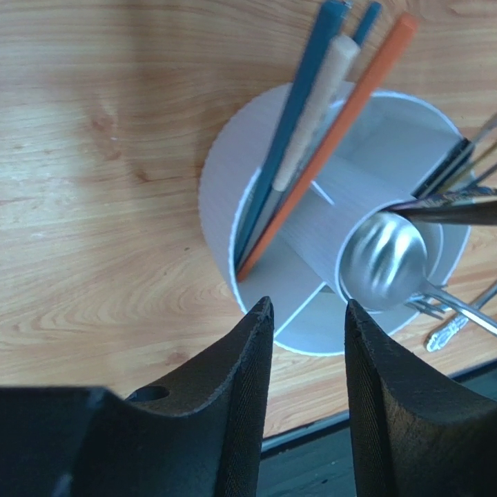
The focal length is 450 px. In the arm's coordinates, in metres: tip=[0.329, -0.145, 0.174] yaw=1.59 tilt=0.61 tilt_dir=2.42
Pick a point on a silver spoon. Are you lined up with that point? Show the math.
Silver spoon: at (385, 250)
Going straight down, the gripper lands at: (236, 225)
Gap right in the picture ~ 0.060 m
Gap up in the picture ~ -0.007 m
Picture right, in the arm's axes = (cos(yaw), sin(yaw)) = (cos(1.59), sin(1.59)) = (-0.019, 1.000)
Picture up, in the arm's axes = (-sin(yaw), cos(yaw)) = (-1.000, -0.019)
Move = gap right * picture right + gap up * picture up = 0.060 * (-0.019, 1.000) + (-0.007) * (-1.000, -0.019) = (0.006, 0.060) m
Goal = tip + move = (0.329, -0.145) + (0.006, 0.060) = (0.335, -0.085) m
Length of the move = sqrt(0.006**2 + 0.060**2) = 0.060 m
Lined up (within 0.02 m)? 0.060 >= 0.02, so no
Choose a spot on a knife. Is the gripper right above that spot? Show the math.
Knife: at (440, 335)
Going straight down, the gripper lands at: (236, 225)
Gap right in the picture ~ 0.227 m
Gap up in the picture ~ -0.187 m
Picture right, in the arm's axes = (cos(yaw), sin(yaw)) = (cos(1.59), sin(1.59)) = (-0.019, 1.000)
Picture up, in the arm's axes = (-sin(yaw), cos(yaw)) = (-1.000, -0.019)
Move = gap right * picture right + gap up * picture up = 0.227 * (-0.019, 1.000) + (-0.187) * (-1.000, -0.019) = (0.183, 0.231) m
Goal = tip + move = (0.329, -0.145) + (0.183, 0.231) = (0.512, 0.086) m
Length of the move = sqrt(0.183**2 + 0.231**2) = 0.295 m
Lined up (within 0.02 m)? 0.295 >= 0.02, so no
